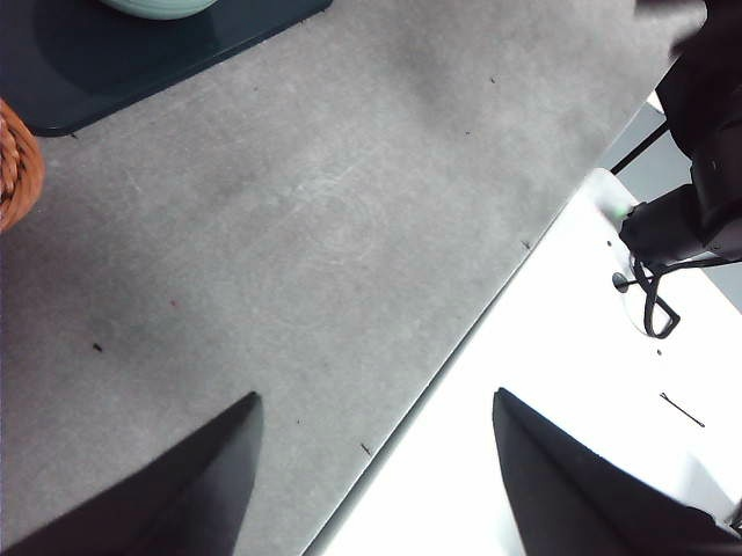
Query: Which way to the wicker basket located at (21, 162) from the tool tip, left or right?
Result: left
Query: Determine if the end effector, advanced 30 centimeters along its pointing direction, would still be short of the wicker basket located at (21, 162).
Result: no
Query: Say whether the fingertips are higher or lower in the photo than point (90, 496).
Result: higher
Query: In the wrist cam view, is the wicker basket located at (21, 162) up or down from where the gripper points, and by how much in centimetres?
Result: up: 3.9 centimeters
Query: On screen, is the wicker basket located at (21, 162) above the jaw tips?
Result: yes
